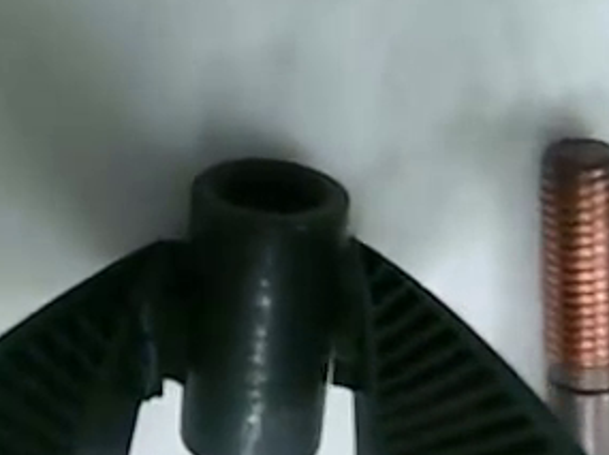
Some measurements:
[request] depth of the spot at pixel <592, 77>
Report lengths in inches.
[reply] 5.2
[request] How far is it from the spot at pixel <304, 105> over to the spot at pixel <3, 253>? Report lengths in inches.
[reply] 2.0
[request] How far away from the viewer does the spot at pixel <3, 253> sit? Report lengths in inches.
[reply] 5.6
